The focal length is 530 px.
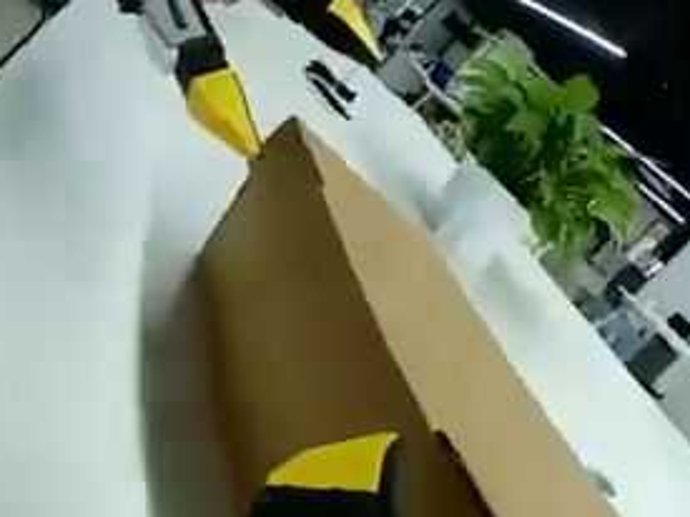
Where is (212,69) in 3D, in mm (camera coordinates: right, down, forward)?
(-73, -89, 249)

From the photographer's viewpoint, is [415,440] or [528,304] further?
[528,304]

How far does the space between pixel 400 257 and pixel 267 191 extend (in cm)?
8.1

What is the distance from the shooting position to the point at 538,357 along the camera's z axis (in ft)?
2.21

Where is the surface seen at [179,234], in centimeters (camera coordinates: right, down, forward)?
(-11.3, -1.3, 34.2)

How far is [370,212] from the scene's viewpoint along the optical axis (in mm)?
290

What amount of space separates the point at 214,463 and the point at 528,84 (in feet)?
2.33

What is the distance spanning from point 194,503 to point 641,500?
513 millimetres

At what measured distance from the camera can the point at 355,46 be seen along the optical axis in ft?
0.92

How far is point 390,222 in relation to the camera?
30.5 cm

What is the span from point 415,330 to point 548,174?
1.899 ft

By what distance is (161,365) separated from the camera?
0.822ft

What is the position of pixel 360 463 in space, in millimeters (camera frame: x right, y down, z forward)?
(1, 41, 103)

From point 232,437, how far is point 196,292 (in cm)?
10.0

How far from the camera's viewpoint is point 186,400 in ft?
0.80

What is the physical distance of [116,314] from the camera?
0.25 metres

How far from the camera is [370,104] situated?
4.142ft

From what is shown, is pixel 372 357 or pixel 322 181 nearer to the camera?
pixel 372 357

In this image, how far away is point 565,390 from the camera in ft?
2.11

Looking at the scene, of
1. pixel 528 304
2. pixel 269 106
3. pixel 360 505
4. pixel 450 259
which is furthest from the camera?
pixel 528 304

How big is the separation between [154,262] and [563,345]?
72.3cm

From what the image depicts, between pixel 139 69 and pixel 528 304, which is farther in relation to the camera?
pixel 528 304

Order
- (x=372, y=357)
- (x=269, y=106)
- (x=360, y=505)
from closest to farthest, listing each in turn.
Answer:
(x=360, y=505) < (x=372, y=357) < (x=269, y=106)
